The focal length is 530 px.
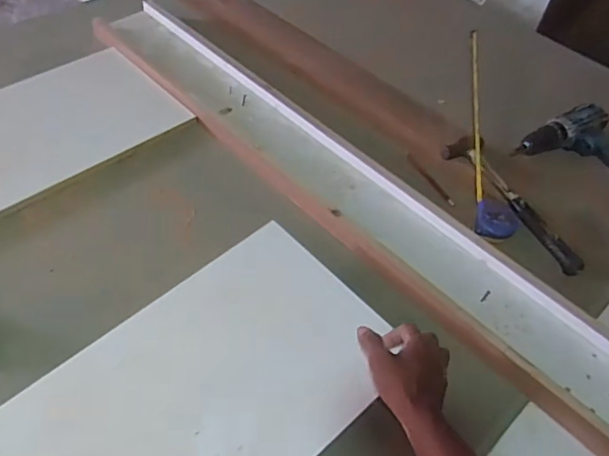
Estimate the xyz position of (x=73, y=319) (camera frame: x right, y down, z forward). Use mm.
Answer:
(-329, 130, 737)

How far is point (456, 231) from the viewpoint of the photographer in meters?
0.853

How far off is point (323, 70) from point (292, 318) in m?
0.688

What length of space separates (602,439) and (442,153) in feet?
1.775

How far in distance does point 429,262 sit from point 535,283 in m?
0.153

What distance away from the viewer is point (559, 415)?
69.2 centimetres

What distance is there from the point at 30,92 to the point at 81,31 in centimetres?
22.1

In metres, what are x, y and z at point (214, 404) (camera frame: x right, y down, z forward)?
(-0.108, 0.211, 0.625)

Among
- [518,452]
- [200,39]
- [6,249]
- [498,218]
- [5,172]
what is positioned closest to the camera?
[518,452]

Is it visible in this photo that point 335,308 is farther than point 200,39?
No

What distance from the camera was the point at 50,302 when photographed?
2.443 ft

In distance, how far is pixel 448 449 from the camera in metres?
0.501

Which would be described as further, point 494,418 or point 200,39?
point 200,39

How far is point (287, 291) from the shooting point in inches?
28.55

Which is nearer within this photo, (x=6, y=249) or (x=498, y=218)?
(x=6, y=249)

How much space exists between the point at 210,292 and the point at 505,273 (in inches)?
17.24

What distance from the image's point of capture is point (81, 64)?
106.6cm

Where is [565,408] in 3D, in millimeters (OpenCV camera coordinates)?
(328, 228, 685)

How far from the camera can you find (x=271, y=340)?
0.675m

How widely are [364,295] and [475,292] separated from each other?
16.4 cm

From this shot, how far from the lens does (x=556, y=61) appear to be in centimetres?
127.1

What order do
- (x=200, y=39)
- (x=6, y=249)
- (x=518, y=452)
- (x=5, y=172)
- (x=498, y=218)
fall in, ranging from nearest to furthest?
(x=518, y=452) < (x=6, y=249) < (x=498, y=218) < (x=5, y=172) < (x=200, y=39)

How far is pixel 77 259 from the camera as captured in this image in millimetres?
798
